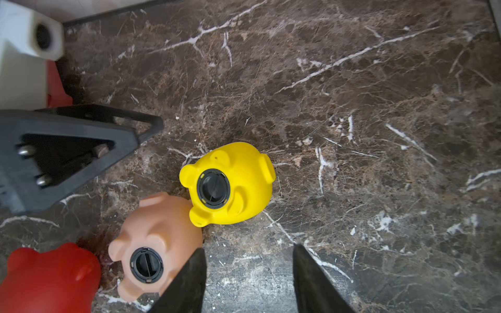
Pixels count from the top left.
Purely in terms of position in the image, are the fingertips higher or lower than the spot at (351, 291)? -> higher
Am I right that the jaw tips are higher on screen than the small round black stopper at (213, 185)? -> no
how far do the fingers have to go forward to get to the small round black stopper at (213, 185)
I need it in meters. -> 0.12 meters
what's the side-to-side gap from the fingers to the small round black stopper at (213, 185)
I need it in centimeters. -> 5 centimeters to the left
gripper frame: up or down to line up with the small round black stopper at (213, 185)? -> down
